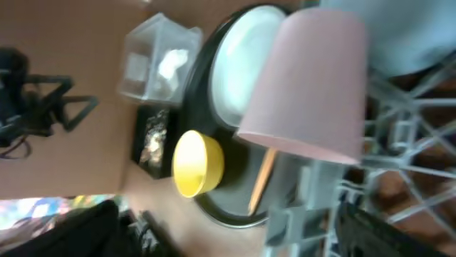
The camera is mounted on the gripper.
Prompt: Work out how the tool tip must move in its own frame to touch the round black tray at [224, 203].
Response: 0.2 in to the left, then 8.4 in down, then 9.4 in forward

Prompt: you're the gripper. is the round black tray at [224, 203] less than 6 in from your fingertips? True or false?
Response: False

